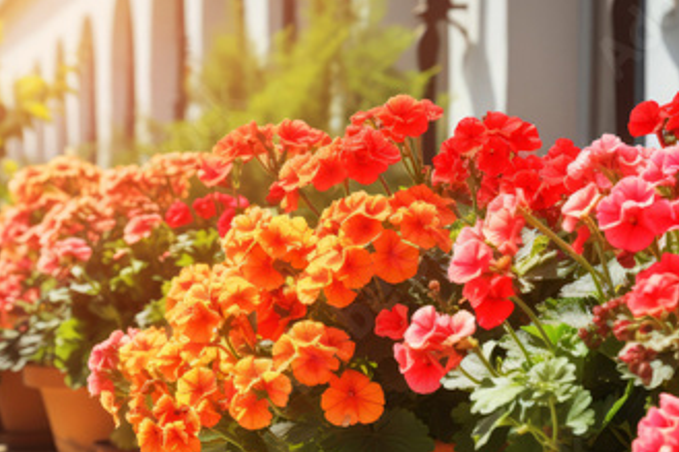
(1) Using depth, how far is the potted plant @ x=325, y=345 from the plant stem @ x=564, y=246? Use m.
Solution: 0.22m.
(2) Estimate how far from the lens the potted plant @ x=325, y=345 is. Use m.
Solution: 1.38m.
